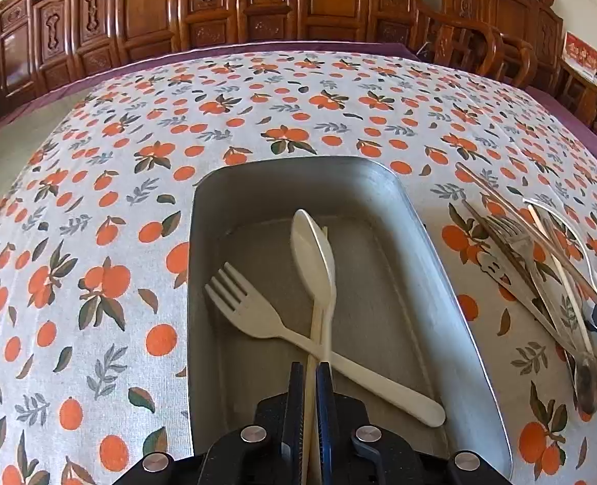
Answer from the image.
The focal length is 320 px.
Question: Does this frame include the grey metal tray?
Answer: Yes

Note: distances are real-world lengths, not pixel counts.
Question: Can you estimate how far the spot at pixel (256, 272) is from the spot at pixel (88, 198)?
Answer: Approximately 0.202 metres

